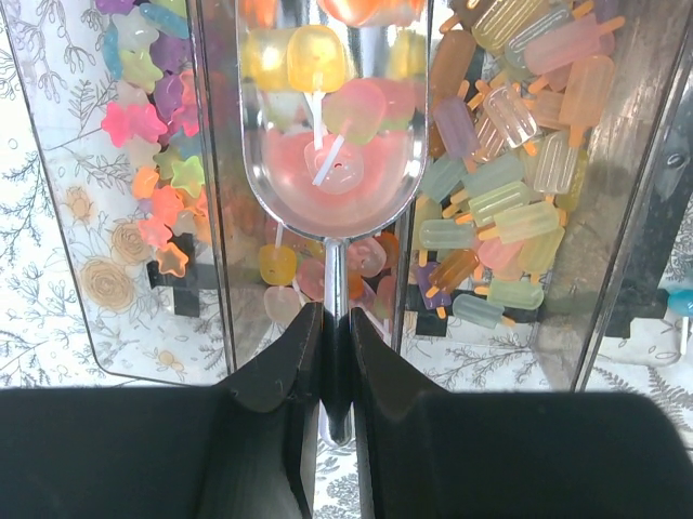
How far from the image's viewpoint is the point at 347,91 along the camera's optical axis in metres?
0.120

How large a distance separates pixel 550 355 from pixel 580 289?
44mm

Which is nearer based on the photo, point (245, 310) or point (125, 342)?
point (245, 310)

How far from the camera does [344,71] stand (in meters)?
0.118

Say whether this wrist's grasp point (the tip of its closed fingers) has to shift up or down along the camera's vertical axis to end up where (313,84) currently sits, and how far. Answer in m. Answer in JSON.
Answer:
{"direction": "up", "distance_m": 0.068}

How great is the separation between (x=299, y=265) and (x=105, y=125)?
0.420ft

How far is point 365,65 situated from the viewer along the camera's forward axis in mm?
118

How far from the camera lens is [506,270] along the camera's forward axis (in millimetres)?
220

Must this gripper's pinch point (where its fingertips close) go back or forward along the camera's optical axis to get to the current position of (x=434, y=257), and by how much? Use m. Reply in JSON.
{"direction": "forward", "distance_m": 0.077}

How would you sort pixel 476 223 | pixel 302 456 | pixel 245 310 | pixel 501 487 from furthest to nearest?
pixel 245 310
pixel 476 223
pixel 302 456
pixel 501 487

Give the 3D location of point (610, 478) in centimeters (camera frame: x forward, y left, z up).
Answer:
(3.0, -1.9, -1.5)

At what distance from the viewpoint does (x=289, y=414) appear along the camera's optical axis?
63 mm

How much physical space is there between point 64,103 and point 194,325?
150mm

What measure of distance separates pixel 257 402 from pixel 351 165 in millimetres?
78

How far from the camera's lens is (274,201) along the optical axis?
12.8cm

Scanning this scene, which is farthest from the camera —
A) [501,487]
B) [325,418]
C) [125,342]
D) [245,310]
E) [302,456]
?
[125,342]

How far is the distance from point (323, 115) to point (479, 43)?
99mm

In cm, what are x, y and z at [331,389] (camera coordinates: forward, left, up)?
(12.0, 0.2, -3.6)

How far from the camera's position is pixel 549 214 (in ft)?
0.650

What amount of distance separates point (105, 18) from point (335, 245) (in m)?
0.180

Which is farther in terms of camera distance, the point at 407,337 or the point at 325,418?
the point at 407,337

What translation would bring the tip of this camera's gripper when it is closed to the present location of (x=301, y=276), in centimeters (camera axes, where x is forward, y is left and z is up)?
(8.2, 1.8, 1.1)

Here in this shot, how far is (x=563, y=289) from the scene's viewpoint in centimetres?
22.6

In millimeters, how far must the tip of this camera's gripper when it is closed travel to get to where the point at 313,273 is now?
82

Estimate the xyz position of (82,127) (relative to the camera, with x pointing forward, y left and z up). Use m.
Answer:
(0.236, 0.143, 0.077)

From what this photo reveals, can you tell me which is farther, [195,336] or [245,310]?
[195,336]

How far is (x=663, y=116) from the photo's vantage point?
0.185m
